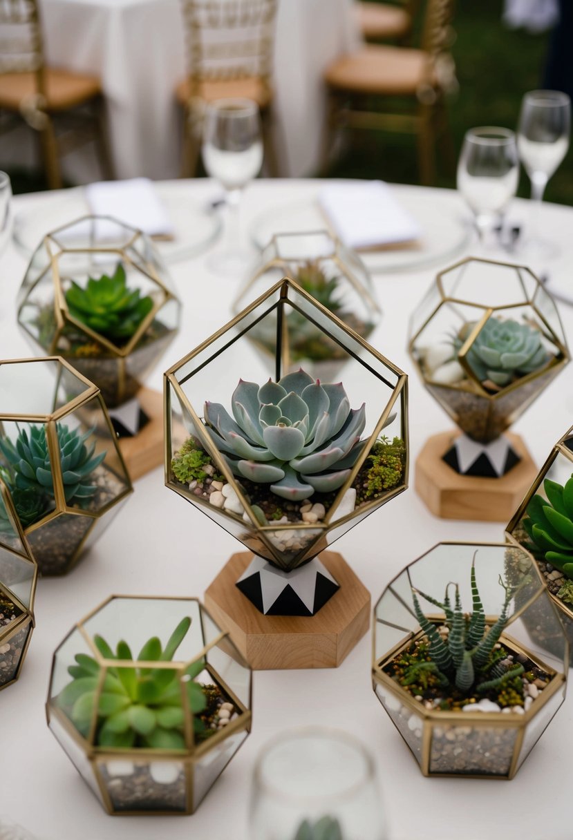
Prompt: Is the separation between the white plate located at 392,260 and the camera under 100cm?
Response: nope

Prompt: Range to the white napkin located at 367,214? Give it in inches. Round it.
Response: approx. 59in

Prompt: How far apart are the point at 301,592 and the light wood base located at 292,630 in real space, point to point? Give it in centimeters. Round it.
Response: approx. 3cm

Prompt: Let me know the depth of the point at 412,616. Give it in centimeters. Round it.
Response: approx. 92cm

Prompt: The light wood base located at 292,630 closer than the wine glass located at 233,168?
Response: yep

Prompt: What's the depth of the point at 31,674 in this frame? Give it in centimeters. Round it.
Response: approx. 96cm

